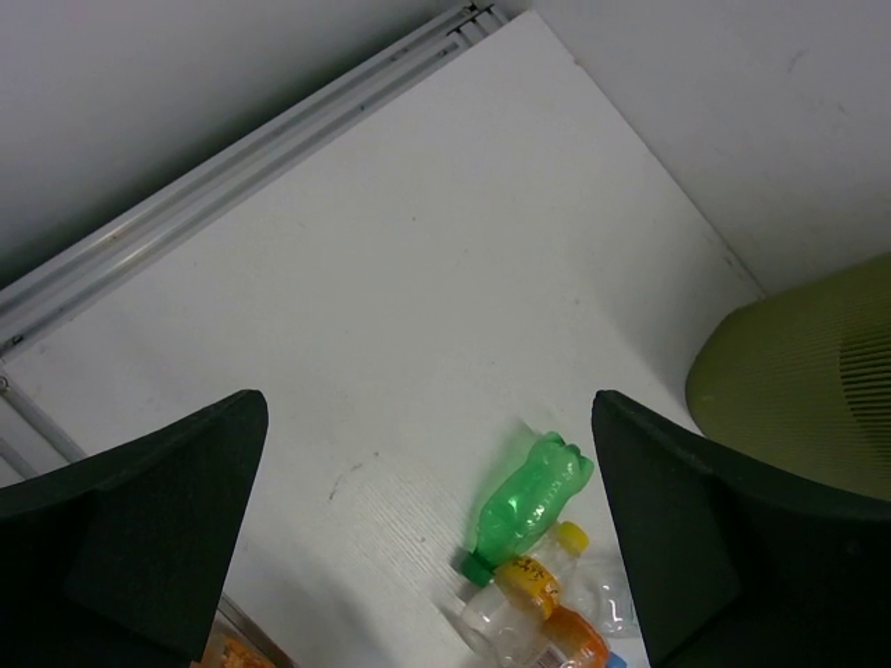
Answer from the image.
Which side of the gripper jaws is the green bottle at column 524, row 507 on in the image, right or left?
=> right
Would moving right or moving left take the gripper toward the orange label at column 526, row 583?
=> right
